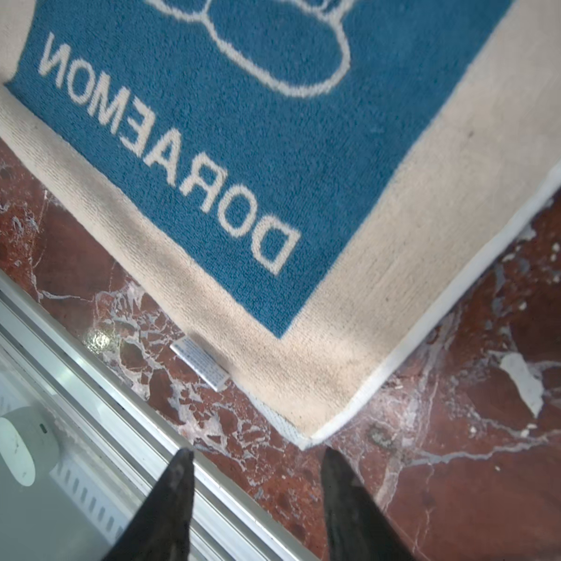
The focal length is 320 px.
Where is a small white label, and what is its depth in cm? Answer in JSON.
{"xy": [189, 351], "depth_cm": 19.5}
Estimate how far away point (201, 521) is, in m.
0.225
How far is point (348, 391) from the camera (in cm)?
16.1
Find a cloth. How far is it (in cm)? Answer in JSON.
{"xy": [304, 158], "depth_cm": 15.3}
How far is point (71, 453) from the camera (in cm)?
27.1
